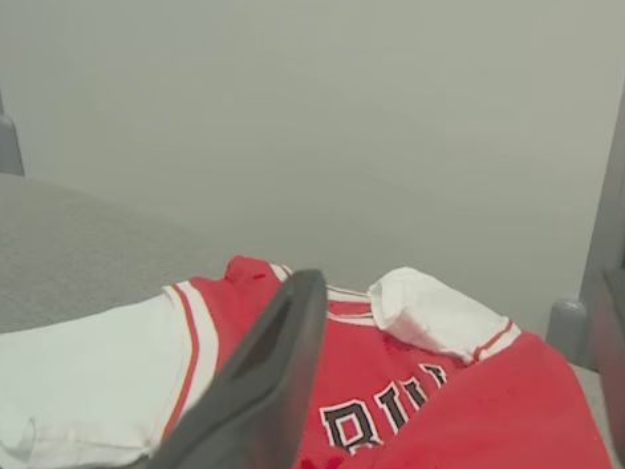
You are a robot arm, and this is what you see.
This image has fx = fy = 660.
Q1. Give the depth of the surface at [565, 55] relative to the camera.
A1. 58.9 centimetres

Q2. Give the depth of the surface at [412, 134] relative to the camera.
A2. 72.3 centimetres

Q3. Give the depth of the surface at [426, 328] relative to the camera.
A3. 35.8 centimetres

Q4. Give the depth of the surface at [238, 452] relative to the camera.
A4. 7.7 centimetres

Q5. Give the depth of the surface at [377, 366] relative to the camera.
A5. 34.6 centimetres

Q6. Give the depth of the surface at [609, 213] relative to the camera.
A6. 61.8 centimetres

